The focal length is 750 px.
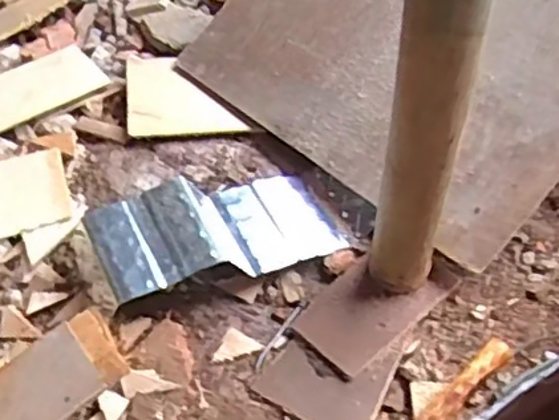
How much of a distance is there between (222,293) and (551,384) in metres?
0.458

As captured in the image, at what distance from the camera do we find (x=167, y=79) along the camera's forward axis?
3.402ft

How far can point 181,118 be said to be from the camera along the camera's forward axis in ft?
3.296

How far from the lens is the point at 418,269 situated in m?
0.837

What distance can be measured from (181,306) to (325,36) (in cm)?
42.0

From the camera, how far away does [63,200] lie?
0.916m

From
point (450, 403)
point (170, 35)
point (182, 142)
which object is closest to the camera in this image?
point (450, 403)

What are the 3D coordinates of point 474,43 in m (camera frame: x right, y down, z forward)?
(0.145, -0.124, 0.563)

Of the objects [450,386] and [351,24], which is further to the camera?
[351,24]

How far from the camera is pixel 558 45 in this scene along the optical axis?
909 millimetres

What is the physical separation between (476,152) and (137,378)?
46.7 cm

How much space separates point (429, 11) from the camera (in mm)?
549

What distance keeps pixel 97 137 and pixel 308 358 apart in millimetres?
422

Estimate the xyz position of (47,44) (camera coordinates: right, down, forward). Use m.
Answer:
(-0.341, -0.243, 1.091)

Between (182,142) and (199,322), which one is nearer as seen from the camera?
(199,322)

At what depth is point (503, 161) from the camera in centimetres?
88.4

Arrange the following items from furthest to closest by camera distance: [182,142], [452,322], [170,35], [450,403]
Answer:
[170,35]
[182,142]
[452,322]
[450,403]

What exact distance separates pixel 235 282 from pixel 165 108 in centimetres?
28.7

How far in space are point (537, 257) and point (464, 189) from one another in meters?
0.140

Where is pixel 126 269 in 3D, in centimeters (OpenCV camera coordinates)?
(-16.3, 6.3, 79.7)

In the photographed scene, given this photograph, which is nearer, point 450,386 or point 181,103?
point 450,386

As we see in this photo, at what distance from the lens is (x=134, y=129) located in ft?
3.296

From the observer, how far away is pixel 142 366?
77.9cm
